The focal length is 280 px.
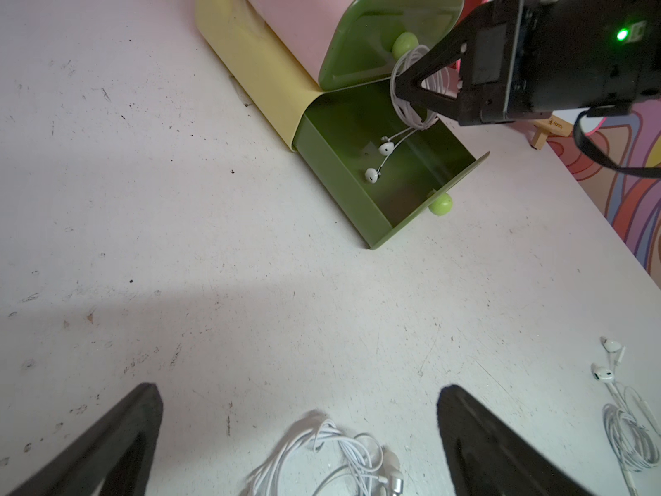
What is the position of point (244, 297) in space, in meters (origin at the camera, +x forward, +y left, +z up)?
(0.213, 0.068, -0.036)

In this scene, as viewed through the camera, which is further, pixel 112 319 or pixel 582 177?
pixel 582 177

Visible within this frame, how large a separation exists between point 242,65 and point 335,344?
0.275m

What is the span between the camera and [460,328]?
29.4cm

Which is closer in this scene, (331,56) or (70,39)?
(331,56)

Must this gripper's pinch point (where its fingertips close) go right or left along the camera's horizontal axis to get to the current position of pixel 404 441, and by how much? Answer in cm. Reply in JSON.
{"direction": "right", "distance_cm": 6.3}

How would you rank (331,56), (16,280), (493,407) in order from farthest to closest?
(493,407) → (331,56) → (16,280)

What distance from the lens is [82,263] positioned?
174 millimetres

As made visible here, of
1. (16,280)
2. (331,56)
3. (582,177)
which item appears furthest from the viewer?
(582,177)

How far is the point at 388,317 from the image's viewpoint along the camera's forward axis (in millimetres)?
263

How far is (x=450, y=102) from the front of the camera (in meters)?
0.221

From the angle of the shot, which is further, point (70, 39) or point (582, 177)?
point (582, 177)

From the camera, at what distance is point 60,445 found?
0.135 m

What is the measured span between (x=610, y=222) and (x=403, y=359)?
2.132 feet

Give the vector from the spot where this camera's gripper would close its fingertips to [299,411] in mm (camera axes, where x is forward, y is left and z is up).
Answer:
(99, 14, -58)

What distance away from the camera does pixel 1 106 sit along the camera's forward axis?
0.633 ft

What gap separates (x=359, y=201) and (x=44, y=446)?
0.256 meters

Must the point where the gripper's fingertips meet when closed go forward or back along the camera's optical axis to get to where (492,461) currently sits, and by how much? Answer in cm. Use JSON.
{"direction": "back", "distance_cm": 2.1}

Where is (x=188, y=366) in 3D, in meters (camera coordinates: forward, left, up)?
(0.176, 0.095, -0.073)

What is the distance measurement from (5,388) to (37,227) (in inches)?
3.75

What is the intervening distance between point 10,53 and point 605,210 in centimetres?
95.0

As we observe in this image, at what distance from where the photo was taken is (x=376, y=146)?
1.205ft

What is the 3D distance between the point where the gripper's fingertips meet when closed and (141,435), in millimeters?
52

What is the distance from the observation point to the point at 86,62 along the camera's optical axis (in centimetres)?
24.4

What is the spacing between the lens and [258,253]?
234mm

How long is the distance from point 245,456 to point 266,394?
3.4 centimetres

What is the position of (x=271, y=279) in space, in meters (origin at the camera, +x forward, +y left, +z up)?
(0.229, 0.051, -0.024)
